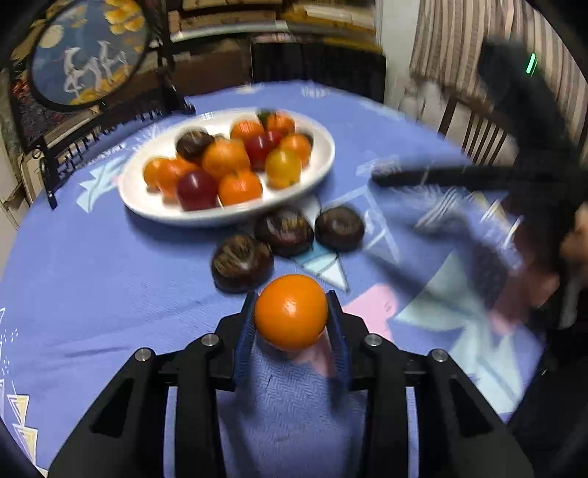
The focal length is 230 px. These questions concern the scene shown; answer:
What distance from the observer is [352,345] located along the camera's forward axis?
0.07 meters

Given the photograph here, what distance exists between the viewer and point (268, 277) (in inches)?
6.20

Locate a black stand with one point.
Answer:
(88,59)

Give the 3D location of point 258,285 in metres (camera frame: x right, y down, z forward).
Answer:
(-0.023, 0.030, 0.153)

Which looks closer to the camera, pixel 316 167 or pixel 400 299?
pixel 400 299

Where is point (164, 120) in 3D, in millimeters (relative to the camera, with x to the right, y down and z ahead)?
(-311, -299, 435)

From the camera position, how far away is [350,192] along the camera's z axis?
9.22 inches

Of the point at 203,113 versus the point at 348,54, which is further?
the point at 348,54

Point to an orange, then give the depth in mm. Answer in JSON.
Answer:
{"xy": [290, 312], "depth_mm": 95}

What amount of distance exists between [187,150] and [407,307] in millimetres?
236

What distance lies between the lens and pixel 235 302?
0.15 meters

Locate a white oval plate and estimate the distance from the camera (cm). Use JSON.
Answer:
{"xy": [323, 161], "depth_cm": 22.1}

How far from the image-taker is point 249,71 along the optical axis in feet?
3.27

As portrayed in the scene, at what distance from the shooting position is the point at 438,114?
1087 millimetres

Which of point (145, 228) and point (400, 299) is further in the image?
point (145, 228)

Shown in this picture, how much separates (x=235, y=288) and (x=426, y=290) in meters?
0.14

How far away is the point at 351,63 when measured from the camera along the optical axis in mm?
1100

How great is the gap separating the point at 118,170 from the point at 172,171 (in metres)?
0.20

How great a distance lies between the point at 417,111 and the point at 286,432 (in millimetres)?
1638

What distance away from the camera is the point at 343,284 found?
0.16 meters
